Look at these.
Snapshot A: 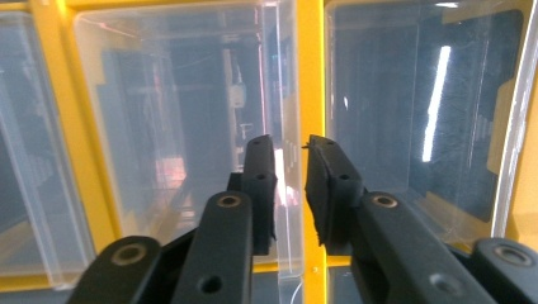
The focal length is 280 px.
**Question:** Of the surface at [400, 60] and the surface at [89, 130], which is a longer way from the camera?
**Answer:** the surface at [400, 60]

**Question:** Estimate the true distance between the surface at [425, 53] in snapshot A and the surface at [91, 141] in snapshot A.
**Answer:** 194 millimeters

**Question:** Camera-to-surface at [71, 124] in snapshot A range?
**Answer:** 92 millimeters

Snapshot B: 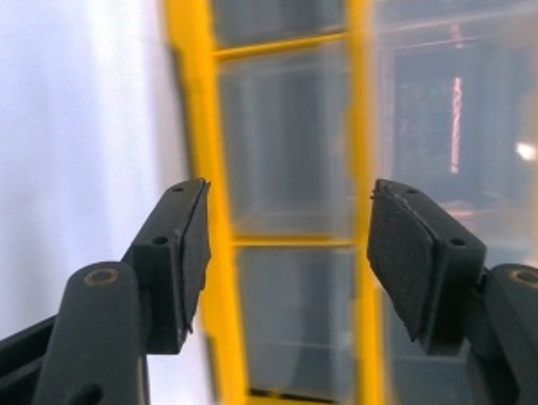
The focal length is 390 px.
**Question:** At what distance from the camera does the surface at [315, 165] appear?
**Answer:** 240 millimeters

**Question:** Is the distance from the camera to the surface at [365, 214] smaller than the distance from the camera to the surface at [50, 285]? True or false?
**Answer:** false

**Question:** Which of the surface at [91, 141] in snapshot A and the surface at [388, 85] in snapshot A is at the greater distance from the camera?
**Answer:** the surface at [388, 85] in snapshot A

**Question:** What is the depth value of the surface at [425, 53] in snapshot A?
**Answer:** 179 millimeters

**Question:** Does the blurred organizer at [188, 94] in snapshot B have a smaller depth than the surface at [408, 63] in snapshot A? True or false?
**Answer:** false

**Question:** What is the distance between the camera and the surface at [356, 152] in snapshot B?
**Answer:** 230 millimeters

